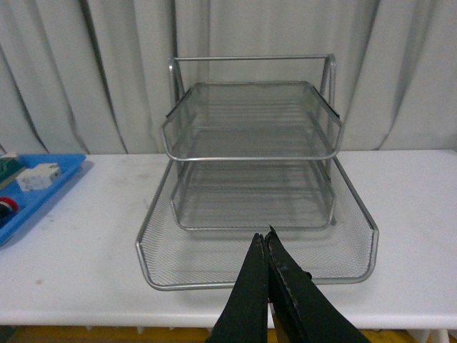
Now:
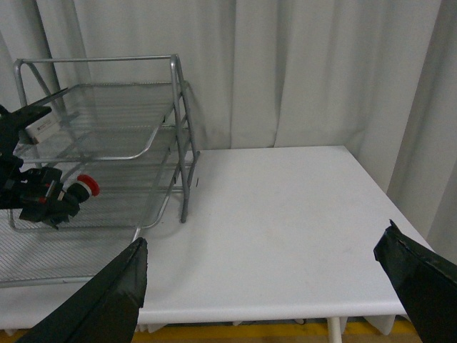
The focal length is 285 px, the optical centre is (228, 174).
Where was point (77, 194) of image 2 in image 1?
moved
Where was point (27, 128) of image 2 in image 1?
moved
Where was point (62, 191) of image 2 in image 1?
moved
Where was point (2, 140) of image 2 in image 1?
moved
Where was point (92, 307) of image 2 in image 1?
on the gripper
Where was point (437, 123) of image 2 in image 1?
out of view
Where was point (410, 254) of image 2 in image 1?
on the gripper
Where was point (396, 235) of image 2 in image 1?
on the gripper
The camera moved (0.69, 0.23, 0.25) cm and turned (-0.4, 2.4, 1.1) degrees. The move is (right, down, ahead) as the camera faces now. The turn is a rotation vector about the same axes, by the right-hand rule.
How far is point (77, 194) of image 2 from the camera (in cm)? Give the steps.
Match in image 1: it moved, so can't triangulate
Depth by eye ≈ 36.1 cm
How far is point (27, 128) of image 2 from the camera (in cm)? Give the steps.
Match in image 1: it moved, so can't triangulate
Depth by eye ≈ 28.8 cm
